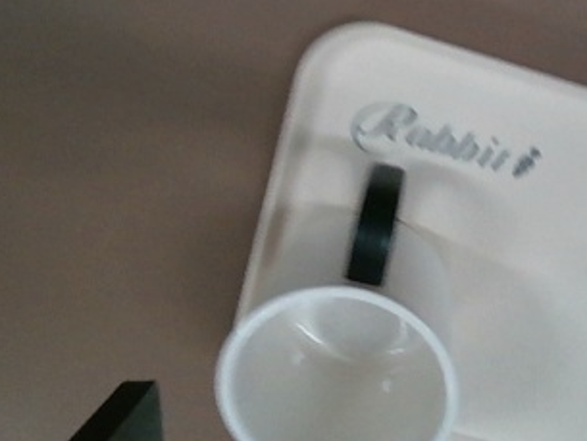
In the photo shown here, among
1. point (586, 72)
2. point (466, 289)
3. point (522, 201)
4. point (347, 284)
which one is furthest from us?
point (466, 289)

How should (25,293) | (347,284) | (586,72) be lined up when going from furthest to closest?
1. (25,293)
2. (586,72)
3. (347,284)

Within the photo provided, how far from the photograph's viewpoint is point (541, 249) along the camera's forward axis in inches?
13.85

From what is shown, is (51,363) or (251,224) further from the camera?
(51,363)

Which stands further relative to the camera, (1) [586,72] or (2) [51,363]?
(2) [51,363]

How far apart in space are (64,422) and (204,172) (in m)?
0.175

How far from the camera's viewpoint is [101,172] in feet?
1.263

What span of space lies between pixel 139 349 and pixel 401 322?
5.64 inches

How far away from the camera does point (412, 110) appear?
0.337 meters

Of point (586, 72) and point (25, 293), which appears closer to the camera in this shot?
point (586, 72)

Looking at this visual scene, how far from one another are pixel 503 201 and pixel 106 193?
19.4cm

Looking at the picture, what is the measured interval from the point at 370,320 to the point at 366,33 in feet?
0.470

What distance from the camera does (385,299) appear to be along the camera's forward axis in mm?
285

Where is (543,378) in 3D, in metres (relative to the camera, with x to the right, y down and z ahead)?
(0.130, 0.082, 0.381)

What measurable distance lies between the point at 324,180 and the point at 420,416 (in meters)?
0.116

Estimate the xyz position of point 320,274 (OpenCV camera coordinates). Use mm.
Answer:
(12, 21, 303)

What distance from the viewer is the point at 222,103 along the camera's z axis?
1.173ft

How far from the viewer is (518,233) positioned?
35.1 cm

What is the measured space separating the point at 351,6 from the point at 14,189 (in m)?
0.193

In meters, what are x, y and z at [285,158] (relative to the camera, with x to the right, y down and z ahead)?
(-0.003, -0.029, 0.358)

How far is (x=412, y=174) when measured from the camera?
13.77 inches

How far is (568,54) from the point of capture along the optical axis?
0.313m

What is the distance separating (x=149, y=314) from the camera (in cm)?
41.3
